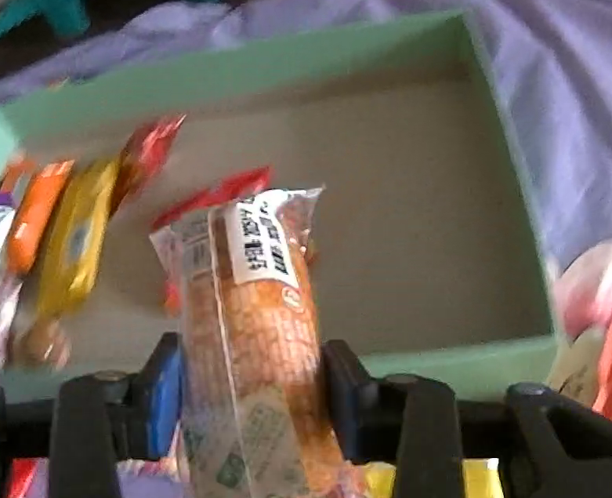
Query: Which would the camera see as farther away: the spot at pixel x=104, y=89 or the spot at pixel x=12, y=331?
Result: spot at pixel x=104, y=89
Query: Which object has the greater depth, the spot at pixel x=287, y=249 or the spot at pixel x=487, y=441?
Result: spot at pixel x=287, y=249
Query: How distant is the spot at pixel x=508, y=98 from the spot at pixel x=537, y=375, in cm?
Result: 20.9
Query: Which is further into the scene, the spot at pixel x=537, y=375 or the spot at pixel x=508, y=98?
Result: spot at pixel x=508, y=98
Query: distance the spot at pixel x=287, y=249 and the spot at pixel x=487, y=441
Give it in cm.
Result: 7.9
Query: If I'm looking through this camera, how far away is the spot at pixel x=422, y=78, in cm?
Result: 39.2
